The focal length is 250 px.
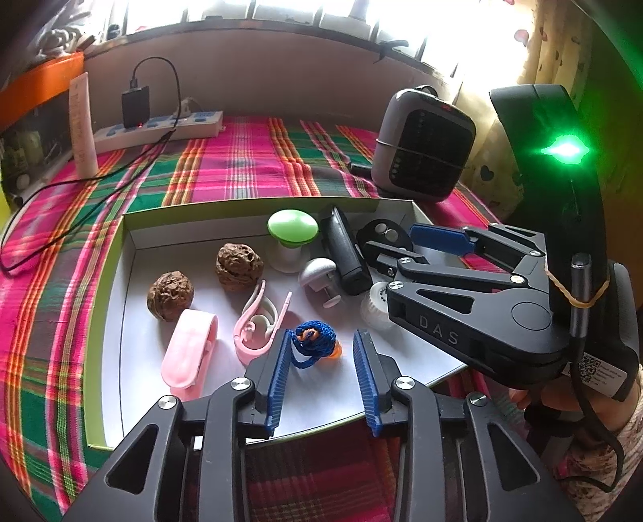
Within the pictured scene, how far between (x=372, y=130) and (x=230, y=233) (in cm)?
51.7

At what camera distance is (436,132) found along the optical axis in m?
0.216

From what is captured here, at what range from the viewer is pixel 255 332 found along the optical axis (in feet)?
0.400

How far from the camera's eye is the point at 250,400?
74 mm

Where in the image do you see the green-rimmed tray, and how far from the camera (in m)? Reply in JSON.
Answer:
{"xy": [109, 281], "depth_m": 0.102}

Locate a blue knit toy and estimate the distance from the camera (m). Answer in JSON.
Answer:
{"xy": [314, 346], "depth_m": 0.119}

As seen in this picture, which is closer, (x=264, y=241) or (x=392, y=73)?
(x=264, y=241)

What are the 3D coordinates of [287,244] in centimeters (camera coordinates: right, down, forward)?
(-2.1, -1.7, 14.8)

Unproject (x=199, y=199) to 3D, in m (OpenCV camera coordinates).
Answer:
(-0.112, -0.067, 0.201)

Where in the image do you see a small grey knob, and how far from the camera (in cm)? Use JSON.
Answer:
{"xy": [320, 273], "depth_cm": 14.7}

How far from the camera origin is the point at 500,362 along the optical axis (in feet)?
0.208

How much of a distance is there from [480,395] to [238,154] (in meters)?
0.326

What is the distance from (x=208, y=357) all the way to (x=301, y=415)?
0.184 feet

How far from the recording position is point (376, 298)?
0.483 ft

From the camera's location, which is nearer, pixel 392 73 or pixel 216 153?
pixel 216 153

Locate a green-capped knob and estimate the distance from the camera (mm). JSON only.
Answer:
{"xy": [292, 230], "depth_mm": 152}

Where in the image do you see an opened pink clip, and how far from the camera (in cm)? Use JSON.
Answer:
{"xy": [257, 321], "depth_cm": 12.6}

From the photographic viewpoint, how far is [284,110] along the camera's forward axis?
443mm

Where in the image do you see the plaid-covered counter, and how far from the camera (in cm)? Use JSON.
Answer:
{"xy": [241, 161], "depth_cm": 26.2}

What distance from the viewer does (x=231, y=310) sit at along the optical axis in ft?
0.460

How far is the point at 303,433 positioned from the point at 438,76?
2.508 feet

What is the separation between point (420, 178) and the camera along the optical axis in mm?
258

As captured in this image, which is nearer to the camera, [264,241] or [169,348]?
[169,348]
